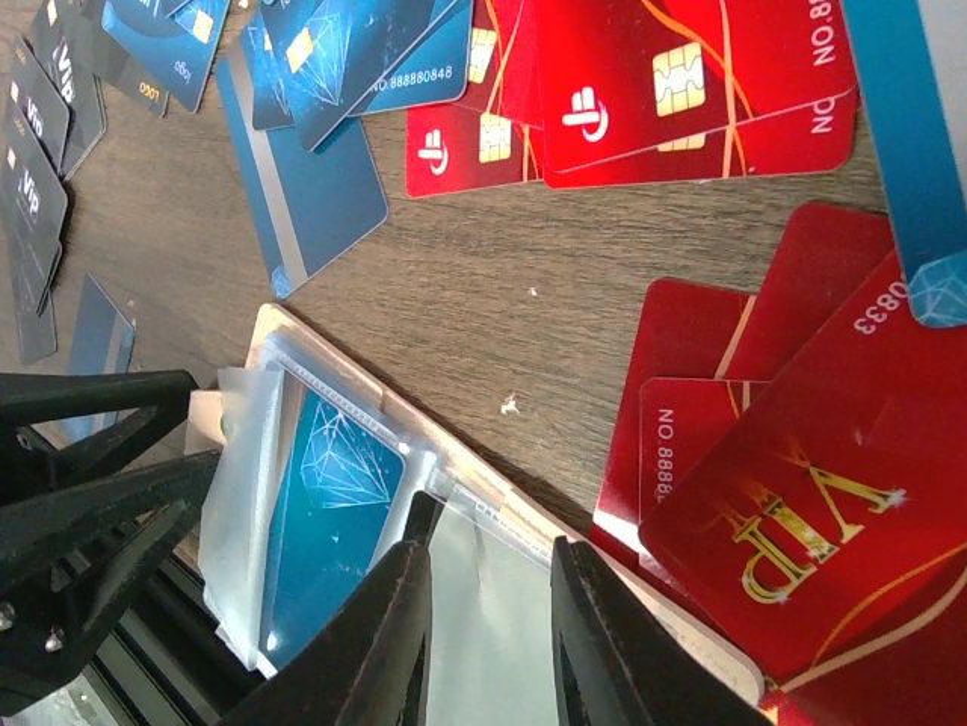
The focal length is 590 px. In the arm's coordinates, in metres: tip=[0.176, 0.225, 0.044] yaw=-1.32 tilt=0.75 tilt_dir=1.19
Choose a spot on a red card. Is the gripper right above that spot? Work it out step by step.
Red card: at (639, 74)
Spot straight below the gripper: (587, 527)
Offset right in the picture ≈ 0.013 m
Offset up in the picture ≈ 0.087 m
Picture right, in the arm's axes = (cos(yaw), sin(yaw)) = (cos(-1.32), sin(-1.32)) = (0.248, -0.969)
Picture up, in the arm's axes = (-sin(yaw), cos(yaw)) = (0.969, 0.248)
Move = offset right × picture right + offset up × picture up = 0.013 × (0.248, -0.969) + 0.087 × (0.969, 0.248) = (0.088, 0.009) m
New position = tip + move = (0.176, 0.225) + (0.088, 0.009) = (0.264, 0.234) m
Length of the move = √(0.088² + 0.009²) = 0.088 m
Lined up (within 0.02 m)? 0.088 ≥ 0.02, so no
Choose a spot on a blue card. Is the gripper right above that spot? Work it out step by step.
Blue card: at (908, 41)
Spot straight below the gripper: (587, 527)
Offset right in the picture ≈ 0.053 m
Offset up in the picture ≈ 0.080 m
Picture right, in the arm's axes = (cos(yaw), sin(yaw)) = (cos(-1.32), sin(-1.32)) = (0.248, -0.969)
Picture up, in the arm's axes = (-sin(yaw), cos(yaw)) = (0.969, 0.248)
Move = offset right × picture right + offset up × picture up = 0.053 × (0.248, -0.969) + 0.080 × (0.969, 0.248) = (0.091, -0.032) m
New position = tip + move = (0.176, 0.225) + (0.091, -0.032) = (0.267, 0.193) m
Length of the move = √(0.091² + (-0.032)²) = 0.096 m
Lined up (within 0.02 m)? 0.096 ≥ 0.02, so no
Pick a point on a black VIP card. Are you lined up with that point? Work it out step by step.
Black VIP card: at (35, 94)
Spot straight below the gripper: (587, 527)
Offset right in the picture ≈ -0.298 m
Offset up in the picture ≈ 0.164 m
Picture right, in the arm's axes = (cos(yaw), sin(yaw)) = (cos(-1.32), sin(-1.32)) = (0.248, -0.969)
Picture up, in the arm's axes = (-sin(yaw), cos(yaw)) = (0.969, 0.248)
Move = offset right × picture right + offset up × picture up = -0.298 × (0.248, -0.969) + 0.164 × (0.969, 0.248) = (0.085, 0.329) m
New position = tip + move = (0.176, 0.225) + (0.085, 0.329) = (0.261, 0.554) m
Length of the move = √(0.085² + 0.329²) = 0.340 m
Lined up (within 0.02 m)? 0.340 ≥ 0.02, so no
